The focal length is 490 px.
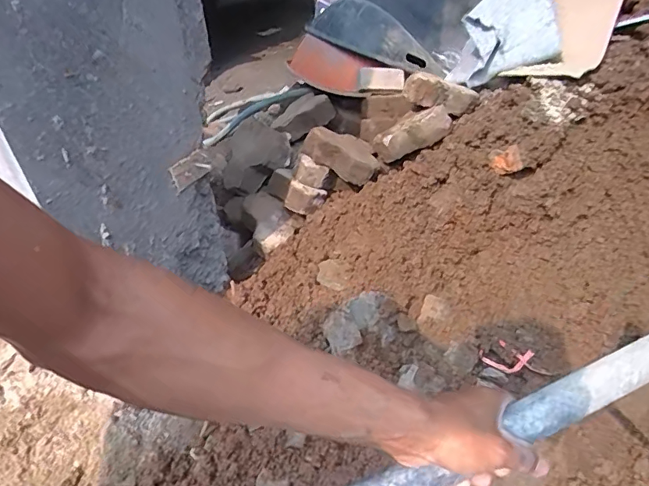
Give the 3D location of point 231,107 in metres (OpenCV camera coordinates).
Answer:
(-0.381, -0.556, 1.987)

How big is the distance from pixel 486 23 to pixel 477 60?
79mm

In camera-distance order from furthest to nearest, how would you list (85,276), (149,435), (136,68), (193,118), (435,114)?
(435,114)
(149,435)
(193,118)
(136,68)
(85,276)

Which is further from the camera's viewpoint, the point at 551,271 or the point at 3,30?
the point at 551,271

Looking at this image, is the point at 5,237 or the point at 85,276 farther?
the point at 85,276

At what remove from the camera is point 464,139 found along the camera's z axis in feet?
3.200

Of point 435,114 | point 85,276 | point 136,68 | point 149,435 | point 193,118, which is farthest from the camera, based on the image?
point 435,114

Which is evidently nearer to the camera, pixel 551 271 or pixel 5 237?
pixel 5 237

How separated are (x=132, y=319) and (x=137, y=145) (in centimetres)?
50.0

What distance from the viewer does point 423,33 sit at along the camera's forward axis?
5.013ft

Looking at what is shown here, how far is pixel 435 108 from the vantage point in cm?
105.5

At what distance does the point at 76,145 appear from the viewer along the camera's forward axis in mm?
664

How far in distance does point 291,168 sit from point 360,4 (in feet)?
1.589

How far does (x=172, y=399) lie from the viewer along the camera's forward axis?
324mm

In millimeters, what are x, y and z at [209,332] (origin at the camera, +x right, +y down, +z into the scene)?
(-79, 62, 335)

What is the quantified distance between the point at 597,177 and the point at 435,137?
323 millimetres

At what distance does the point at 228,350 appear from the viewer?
1.106ft

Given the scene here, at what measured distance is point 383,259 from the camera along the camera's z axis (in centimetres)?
94.1

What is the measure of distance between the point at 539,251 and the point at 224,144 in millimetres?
844

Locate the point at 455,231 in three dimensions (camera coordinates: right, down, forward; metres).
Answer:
(0.271, -0.023, 1.007)

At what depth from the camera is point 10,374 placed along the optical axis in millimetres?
1023

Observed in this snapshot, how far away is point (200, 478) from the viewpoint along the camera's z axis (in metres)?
0.863

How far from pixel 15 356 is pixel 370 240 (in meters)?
0.805
